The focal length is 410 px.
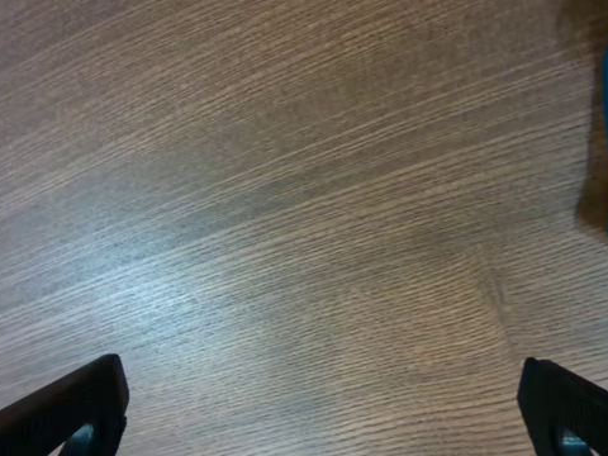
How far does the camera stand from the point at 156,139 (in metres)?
0.225

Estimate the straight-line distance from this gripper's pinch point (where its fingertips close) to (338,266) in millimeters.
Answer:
107

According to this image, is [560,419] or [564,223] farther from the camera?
[564,223]

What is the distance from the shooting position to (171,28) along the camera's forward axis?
221 mm

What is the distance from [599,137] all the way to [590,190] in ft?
0.077

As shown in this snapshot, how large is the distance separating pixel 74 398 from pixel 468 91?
0.183 metres

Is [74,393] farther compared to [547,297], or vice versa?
[547,297]

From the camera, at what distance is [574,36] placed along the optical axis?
0.559ft

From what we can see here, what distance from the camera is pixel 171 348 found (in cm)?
22.5

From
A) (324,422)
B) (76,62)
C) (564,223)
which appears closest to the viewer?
(564,223)

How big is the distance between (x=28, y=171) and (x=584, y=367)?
307mm

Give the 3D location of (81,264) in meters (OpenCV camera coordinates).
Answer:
(-0.124, 0.020, 0.239)

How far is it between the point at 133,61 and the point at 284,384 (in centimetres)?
18.9

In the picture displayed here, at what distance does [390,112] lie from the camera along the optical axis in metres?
0.192

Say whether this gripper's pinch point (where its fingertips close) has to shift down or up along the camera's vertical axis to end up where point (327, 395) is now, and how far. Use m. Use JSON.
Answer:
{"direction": "down", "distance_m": 0.049}

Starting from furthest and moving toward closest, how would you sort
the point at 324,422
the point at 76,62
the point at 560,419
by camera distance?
the point at 76,62 → the point at 324,422 → the point at 560,419

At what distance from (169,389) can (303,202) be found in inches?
4.93

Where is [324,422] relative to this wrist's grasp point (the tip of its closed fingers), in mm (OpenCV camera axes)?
(4, 62, 109)

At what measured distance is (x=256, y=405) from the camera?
0.699 feet

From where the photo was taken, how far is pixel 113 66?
231 millimetres

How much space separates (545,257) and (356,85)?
118mm

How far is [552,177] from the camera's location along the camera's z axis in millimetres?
174

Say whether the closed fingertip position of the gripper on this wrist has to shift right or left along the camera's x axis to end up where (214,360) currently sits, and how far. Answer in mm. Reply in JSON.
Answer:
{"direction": "left", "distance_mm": 53}

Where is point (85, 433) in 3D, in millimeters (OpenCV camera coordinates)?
(-43, 41, 84)

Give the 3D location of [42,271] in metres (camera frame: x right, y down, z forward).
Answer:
(-0.150, 0.025, 0.246)

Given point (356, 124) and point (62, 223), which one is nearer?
point (356, 124)

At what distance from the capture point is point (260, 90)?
0.685ft
